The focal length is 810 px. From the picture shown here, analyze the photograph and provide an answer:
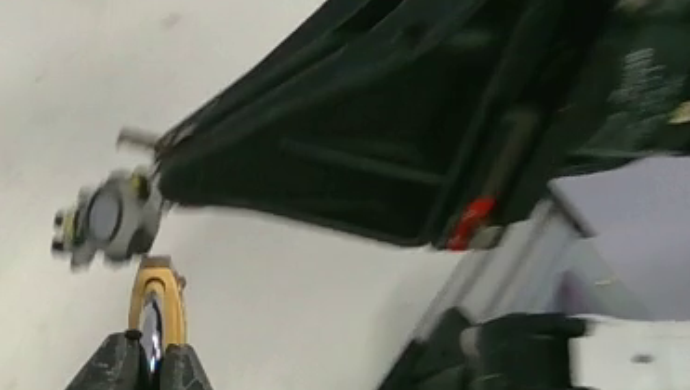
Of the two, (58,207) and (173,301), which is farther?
(58,207)

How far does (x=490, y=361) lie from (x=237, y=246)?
0.193m

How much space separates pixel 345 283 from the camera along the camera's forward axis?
64.6 centimetres

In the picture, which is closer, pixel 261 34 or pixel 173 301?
pixel 173 301

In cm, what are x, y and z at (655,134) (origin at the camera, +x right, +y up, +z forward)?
(8.6, 1.6, 25.1)

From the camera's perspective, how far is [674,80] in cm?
24.0

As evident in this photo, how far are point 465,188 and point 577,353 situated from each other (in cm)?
33.0

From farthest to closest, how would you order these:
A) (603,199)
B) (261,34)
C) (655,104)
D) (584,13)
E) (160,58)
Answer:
(603,199)
(261,34)
(160,58)
(655,104)
(584,13)

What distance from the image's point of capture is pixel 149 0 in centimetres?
63.8

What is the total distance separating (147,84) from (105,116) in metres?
0.050

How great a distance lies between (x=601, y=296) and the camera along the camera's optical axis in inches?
33.24

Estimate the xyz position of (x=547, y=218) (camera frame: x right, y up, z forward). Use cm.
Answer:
(19.2, -2.5, 84.2)

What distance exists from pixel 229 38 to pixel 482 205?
473mm

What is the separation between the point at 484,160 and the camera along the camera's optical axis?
0.756ft

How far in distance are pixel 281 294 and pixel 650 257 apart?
41.2 cm

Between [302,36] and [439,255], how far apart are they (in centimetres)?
50.8

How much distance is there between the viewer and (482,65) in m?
0.217

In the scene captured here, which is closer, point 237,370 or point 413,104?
point 413,104

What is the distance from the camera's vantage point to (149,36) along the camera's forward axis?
0.623m

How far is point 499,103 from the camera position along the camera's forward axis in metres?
0.223

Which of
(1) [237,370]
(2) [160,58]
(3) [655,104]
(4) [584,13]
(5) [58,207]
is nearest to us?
(4) [584,13]

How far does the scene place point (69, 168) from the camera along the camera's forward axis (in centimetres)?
53.3

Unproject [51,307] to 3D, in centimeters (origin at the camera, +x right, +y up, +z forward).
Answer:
(-18.6, -7.1, 48.6)
